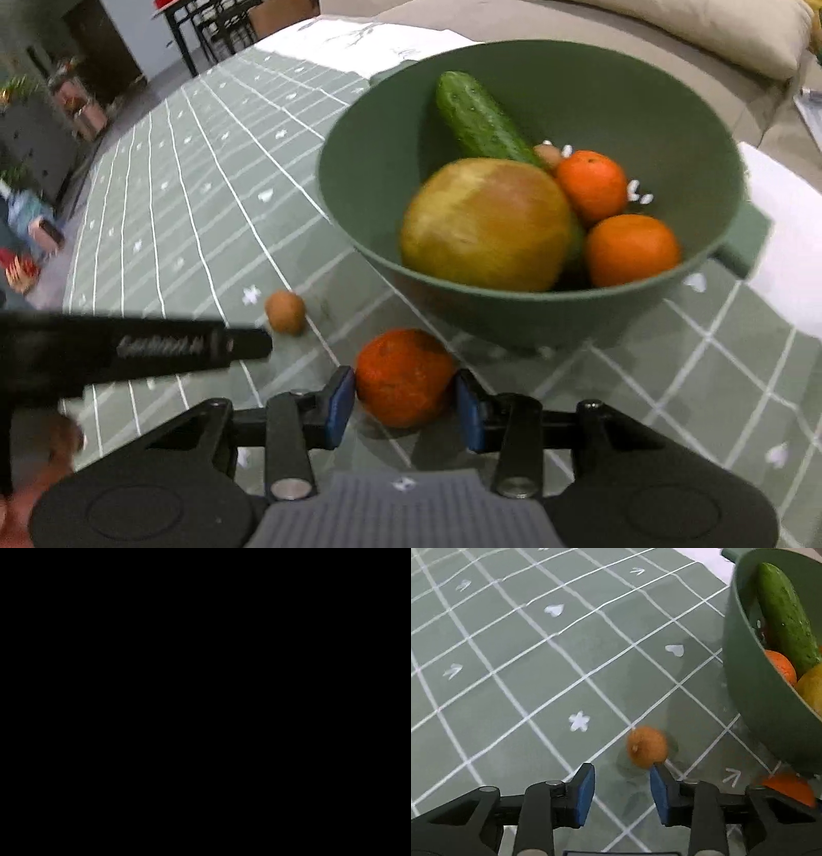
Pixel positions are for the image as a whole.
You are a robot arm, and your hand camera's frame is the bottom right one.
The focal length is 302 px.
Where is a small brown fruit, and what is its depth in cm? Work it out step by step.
Pixel: (646, 746)
Opposite edges: (627, 754), (666, 738)
Span in pixels = sqrt((666 - 627)^2 + (754 - 738)^2) = 42 px
Real span ≈ 2.5 cm
Distance = focal length * real span / span in pixels = 302 * 2.5 / 42 = 18.0 cm
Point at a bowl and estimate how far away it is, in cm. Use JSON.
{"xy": [781, 727], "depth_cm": 15.2}
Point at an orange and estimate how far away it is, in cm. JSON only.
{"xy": [789, 786], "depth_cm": 15.9}
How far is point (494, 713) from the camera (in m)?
0.189
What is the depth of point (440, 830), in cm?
6.2
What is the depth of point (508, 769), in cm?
17.2
